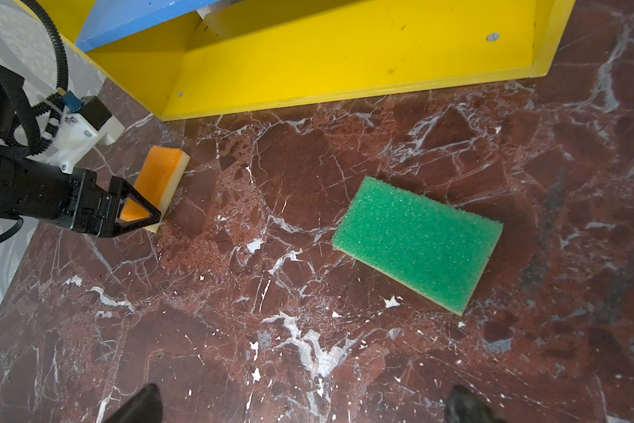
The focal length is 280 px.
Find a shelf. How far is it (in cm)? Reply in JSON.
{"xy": [343, 69], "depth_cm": 32.7}
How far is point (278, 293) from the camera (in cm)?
28.8
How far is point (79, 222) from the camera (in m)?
0.31
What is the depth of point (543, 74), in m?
0.24
